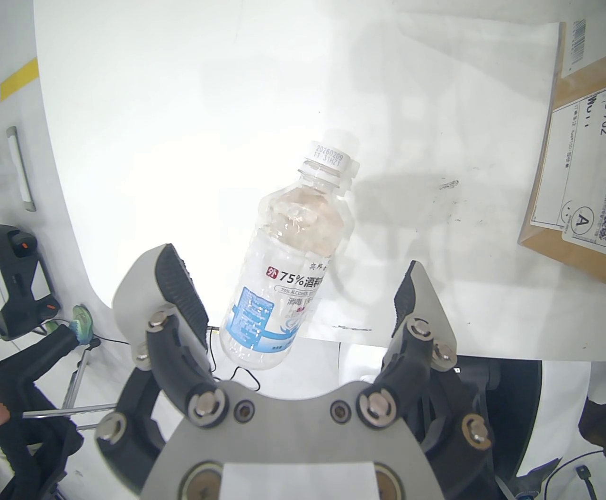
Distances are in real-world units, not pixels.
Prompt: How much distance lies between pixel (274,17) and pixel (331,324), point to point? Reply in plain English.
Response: The distance separating pixel (274,17) and pixel (331,324) is roughly 26.8 centimetres.

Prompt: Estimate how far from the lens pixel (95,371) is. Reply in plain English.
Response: In camera coordinates, pixel (95,371) has a depth of 146.3 centimetres.

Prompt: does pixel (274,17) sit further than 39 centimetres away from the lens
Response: no

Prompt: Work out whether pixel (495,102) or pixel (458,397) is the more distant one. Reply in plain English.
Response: Ranking pixel (495,102) and pixel (458,397) by depth, the farther comes out as pixel (495,102).

